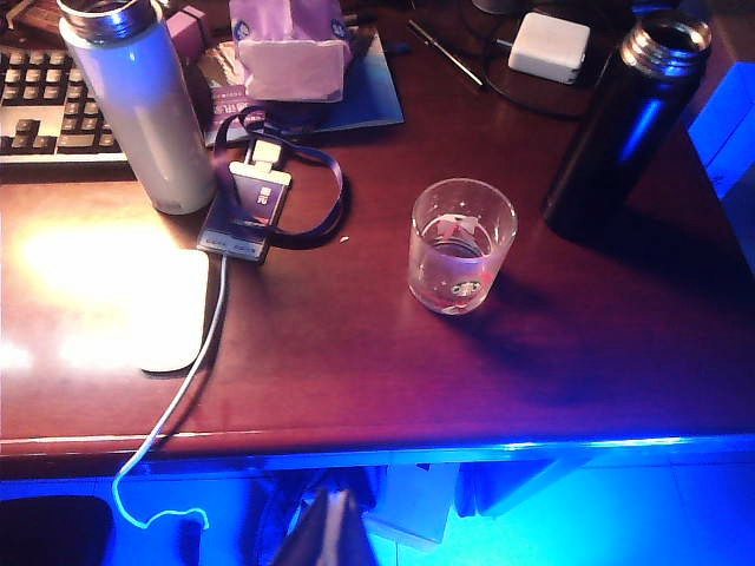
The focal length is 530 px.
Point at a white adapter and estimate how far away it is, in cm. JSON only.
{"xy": [549, 48], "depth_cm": 60.5}
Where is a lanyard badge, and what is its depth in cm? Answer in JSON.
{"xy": [249, 206], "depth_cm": 50.6}
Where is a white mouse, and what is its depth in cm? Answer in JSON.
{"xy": [171, 311], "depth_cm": 44.8}
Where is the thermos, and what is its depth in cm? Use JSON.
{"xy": [619, 124], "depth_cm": 39.3}
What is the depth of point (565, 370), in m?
0.442
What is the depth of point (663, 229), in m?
0.517
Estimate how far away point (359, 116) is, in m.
0.569
